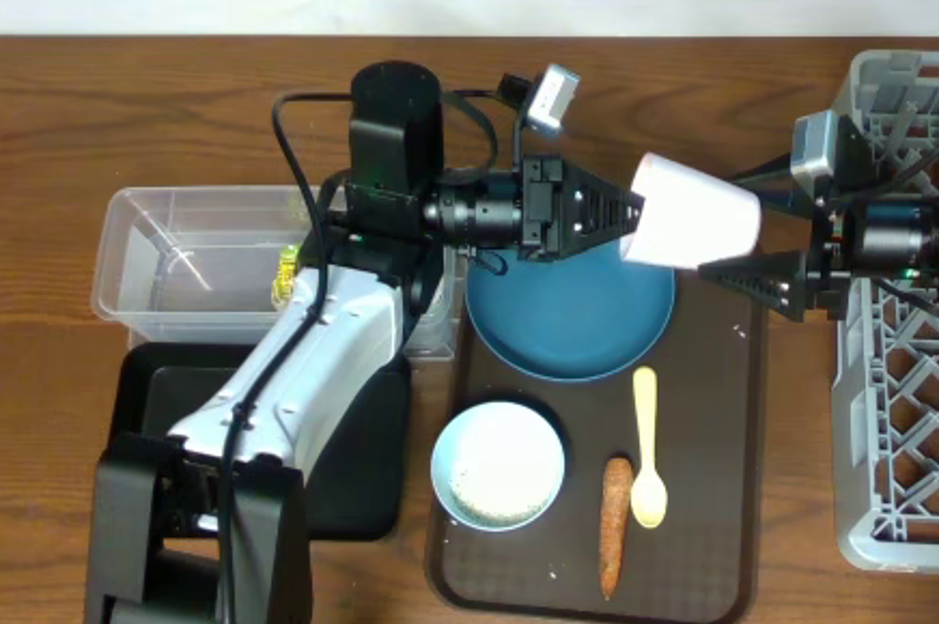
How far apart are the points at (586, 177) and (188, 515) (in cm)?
35.0
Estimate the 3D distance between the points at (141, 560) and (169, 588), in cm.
2.3
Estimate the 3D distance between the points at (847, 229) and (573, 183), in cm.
18.7
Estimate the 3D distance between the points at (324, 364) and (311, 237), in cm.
14.9
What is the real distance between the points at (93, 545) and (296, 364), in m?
0.13
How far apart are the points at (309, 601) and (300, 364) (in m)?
0.13
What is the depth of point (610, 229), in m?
0.70
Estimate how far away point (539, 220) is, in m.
0.70
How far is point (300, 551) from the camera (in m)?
0.48
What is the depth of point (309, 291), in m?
0.59
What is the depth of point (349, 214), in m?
0.66
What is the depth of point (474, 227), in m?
0.68
